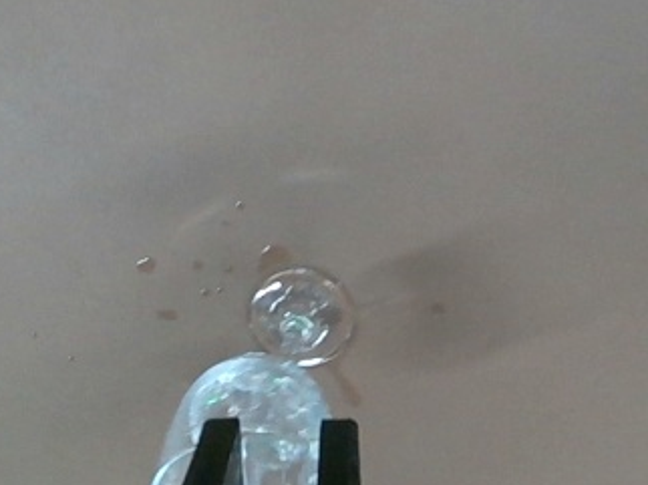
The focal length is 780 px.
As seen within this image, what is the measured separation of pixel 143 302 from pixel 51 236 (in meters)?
0.077

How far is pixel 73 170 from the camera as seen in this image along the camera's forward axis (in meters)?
0.512

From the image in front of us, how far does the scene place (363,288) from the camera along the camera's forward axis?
20.03 inches

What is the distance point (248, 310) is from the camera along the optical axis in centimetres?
52.6

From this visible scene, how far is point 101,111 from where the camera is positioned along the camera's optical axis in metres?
0.496

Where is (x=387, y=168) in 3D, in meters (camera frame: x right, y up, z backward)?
(0.039, 0.046, -0.479)

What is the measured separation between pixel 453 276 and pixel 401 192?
0.211 ft

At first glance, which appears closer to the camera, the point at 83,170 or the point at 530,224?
the point at 530,224

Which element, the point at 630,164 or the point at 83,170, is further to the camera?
the point at 83,170

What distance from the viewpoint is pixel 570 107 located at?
450 mm

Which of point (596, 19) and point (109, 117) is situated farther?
point (109, 117)

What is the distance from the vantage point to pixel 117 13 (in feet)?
1.552

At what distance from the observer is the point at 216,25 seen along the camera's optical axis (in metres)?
0.466

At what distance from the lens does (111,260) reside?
53.0 cm

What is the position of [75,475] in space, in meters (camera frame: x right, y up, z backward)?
(-0.185, -0.172, -0.594)

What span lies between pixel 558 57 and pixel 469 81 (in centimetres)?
5.2

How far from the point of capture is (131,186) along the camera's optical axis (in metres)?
0.509

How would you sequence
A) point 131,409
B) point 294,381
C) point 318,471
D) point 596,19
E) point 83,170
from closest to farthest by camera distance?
point 318,471
point 294,381
point 596,19
point 83,170
point 131,409

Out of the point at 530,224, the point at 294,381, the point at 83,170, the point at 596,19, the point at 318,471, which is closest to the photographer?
the point at 318,471

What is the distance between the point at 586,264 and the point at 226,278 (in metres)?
0.230

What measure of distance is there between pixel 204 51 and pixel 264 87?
43 millimetres

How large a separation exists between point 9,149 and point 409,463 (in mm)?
344

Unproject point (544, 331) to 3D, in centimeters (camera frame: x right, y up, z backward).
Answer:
(14.0, -5.6, -49.9)
